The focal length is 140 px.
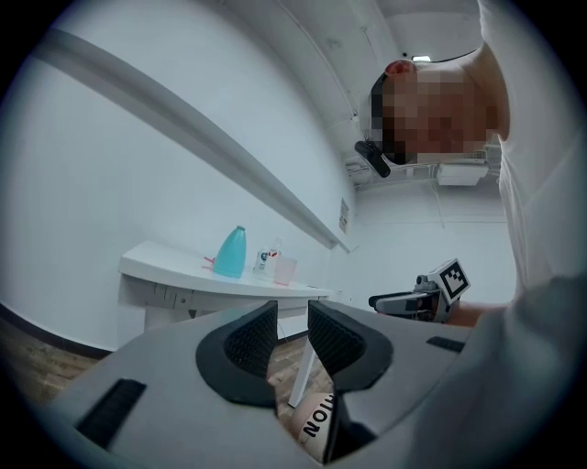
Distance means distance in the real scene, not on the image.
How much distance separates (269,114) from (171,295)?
133.9cm

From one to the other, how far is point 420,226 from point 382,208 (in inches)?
31.36

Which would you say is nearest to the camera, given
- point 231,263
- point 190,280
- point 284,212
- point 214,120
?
point 190,280

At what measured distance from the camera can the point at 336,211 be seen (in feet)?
6.292

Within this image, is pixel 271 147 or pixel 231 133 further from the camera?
pixel 271 147

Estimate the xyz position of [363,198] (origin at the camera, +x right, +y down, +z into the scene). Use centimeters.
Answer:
(153.4, -76.6, 276.3)

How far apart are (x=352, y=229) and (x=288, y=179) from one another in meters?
1.925

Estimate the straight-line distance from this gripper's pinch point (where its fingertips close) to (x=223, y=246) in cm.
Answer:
30.1

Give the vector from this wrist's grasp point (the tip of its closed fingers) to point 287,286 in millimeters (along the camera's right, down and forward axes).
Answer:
(-26, 131, 358)

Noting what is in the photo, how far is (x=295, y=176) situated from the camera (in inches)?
47.32

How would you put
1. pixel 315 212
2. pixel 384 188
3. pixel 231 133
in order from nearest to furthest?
pixel 231 133, pixel 315 212, pixel 384 188

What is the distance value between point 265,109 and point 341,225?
1808 mm

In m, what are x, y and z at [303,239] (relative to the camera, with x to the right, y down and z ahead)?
(0.117, 0.065, 1.525)

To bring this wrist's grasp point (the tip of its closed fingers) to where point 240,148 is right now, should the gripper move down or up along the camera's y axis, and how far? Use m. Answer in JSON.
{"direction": "up", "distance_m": 0.604}

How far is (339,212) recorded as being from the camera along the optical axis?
2.019 metres

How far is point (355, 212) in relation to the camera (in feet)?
9.016

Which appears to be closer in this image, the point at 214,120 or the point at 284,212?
the point at 214,120

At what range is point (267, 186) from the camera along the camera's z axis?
3.664 feet

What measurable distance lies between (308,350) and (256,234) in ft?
2.735

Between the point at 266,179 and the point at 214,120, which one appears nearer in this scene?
the point at 214,120

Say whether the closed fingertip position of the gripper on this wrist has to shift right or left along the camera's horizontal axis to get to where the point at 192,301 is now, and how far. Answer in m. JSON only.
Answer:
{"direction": "left", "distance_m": 0.196}

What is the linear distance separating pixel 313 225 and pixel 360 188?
1.904 metres

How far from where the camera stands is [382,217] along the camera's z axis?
2427 mm

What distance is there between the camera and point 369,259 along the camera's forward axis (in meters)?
2.304

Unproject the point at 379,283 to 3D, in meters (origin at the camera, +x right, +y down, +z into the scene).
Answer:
(1.479, 0.854, 2.075)

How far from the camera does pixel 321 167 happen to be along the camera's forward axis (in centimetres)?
160.6

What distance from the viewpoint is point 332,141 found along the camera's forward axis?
194.4 centimetres
